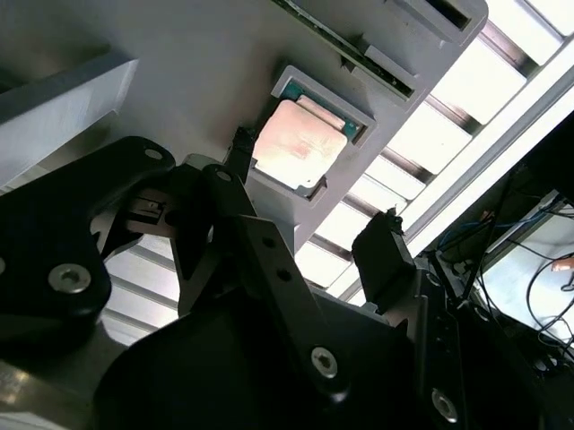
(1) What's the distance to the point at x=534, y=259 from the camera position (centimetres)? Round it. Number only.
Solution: 121
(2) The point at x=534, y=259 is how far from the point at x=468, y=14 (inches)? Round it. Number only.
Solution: 52
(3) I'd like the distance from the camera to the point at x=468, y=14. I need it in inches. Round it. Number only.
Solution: 6
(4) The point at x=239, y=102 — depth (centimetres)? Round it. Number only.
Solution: 20
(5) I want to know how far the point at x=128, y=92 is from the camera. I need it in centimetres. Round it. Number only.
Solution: 19
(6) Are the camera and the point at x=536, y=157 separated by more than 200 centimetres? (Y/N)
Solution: N
